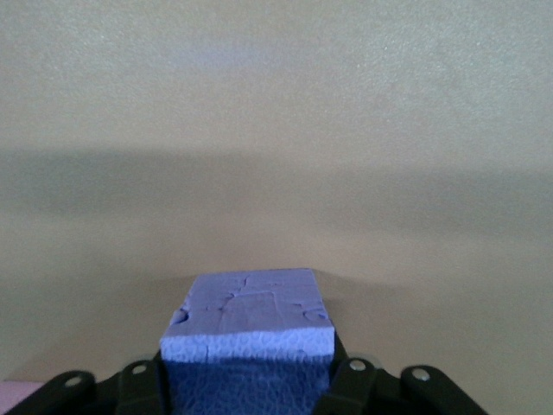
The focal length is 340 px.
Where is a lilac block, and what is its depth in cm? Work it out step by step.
Position in the image: (246, 343)
Opposite edges: (160, 341), (333, 341)
Size in pixels = 333 - 160 = 173 px
Physical size: about 5.7 cm
Distance = focal length * physical size / size in pixels = 340 * 5.7 / 173 = 11.2 cm
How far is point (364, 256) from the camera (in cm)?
16.7
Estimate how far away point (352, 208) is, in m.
0.161
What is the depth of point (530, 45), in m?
0.141
